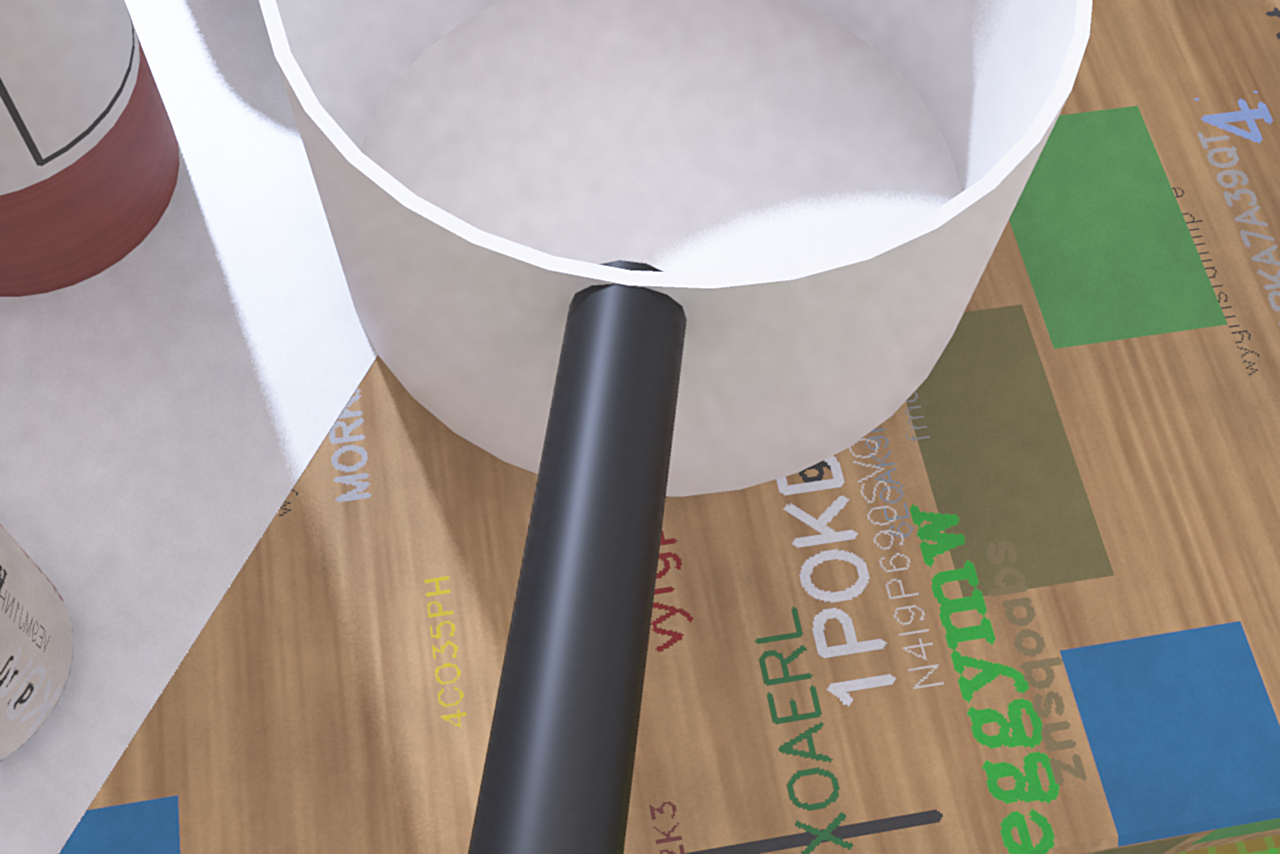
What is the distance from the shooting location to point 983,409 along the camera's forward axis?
0.37m

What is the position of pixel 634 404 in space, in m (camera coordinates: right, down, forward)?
(-0.001, -0.004, 0.252)

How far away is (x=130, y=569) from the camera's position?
34.0cm

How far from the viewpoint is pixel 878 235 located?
0.38m

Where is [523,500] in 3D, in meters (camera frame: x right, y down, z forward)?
(-0.027, 0.017, 0.351)

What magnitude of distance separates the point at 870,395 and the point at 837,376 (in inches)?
0.94

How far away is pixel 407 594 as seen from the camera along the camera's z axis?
34.0 cm

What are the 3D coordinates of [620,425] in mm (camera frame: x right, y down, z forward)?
(-3, 0, 248)

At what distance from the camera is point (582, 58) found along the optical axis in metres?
0.41

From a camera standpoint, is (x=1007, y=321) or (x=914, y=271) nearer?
(x=914, y=271)

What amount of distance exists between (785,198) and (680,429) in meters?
0.10

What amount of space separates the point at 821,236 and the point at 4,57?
19.4 centimetres

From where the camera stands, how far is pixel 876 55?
1.349 ft

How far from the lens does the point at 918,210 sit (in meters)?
0.39

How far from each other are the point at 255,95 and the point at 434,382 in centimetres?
11.6

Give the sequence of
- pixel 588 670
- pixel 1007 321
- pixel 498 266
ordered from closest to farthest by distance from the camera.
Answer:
pixel 588 670, pixel 498 266, pixel 1007 321

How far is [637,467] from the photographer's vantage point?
24.5 centimetres

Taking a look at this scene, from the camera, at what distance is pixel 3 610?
0.943 ft

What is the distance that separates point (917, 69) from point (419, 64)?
134 mm

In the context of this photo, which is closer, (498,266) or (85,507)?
(498,266)

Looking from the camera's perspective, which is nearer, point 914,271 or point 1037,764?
point 914,271

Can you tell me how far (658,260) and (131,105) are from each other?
0.13m

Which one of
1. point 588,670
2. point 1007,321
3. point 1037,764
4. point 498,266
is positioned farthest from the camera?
point 1007,321
